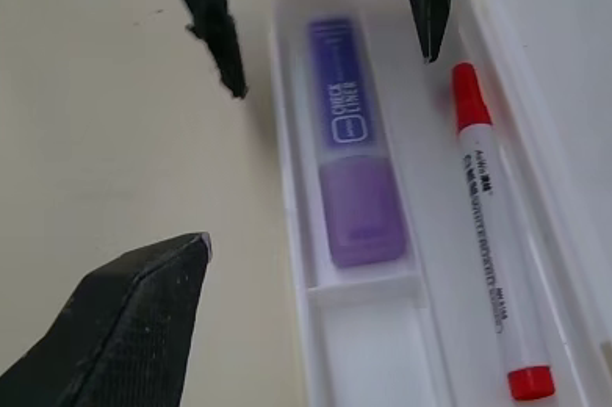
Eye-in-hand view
**What is the distance between the camera and the purple marker at (362, 205)? Answer in a sentence.**
That's 205 mm.

**How wide does the hand have to open to take the purple marker at (362, 205)? Tell me briefly.**
The purple marker at (362, 205): about 23 mm.

**For the red marker at (512, 296), is its width over 30 mm?**
no

